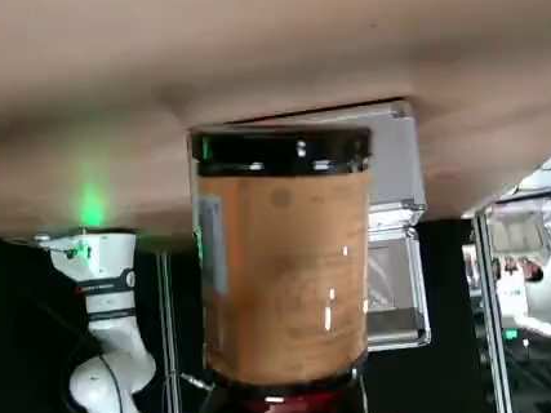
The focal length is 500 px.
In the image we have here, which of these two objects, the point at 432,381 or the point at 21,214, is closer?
the point at 21,214

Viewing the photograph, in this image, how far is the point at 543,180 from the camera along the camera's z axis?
1143 mm

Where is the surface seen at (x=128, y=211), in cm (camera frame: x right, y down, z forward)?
(-28.7, 1.0, 101.5)

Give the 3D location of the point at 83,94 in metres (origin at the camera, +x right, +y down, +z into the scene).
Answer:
(-0.165, -0.096, 0.453)

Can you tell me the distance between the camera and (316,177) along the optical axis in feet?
0.345

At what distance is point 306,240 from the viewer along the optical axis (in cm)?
10.7

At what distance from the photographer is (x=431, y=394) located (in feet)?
5.110

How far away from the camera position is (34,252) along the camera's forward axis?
4.024 ft

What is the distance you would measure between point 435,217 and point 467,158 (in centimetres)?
83.9

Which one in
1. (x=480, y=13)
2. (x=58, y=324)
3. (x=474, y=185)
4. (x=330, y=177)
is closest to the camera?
(x=330, y=177)

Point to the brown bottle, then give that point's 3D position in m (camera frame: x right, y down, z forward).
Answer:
[283, 278], at (0.002, 0.016, 0.108)

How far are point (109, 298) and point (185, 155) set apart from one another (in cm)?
66.2

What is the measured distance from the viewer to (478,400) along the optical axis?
1.565m

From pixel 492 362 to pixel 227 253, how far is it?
5.675 ft

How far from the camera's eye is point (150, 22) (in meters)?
0.350

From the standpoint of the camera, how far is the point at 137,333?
4.077ft

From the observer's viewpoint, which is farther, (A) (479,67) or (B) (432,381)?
(B) (432,381)

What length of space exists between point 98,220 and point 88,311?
257mm
